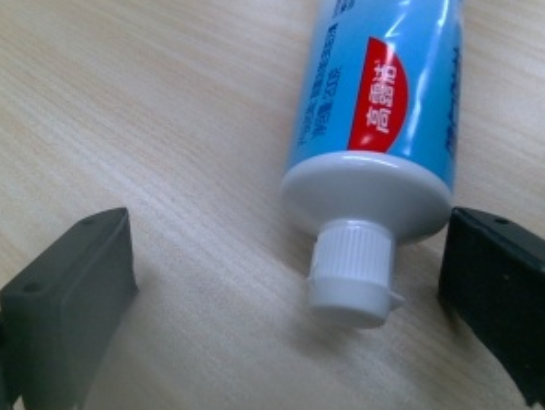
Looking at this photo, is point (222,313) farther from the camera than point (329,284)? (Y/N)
Y.

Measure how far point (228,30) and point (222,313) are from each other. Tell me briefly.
About 11 cm, straight-line.

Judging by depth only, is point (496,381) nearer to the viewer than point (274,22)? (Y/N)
Y.

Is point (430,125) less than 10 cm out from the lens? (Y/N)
Y.

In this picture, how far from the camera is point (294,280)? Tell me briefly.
Maybe 10 cm.

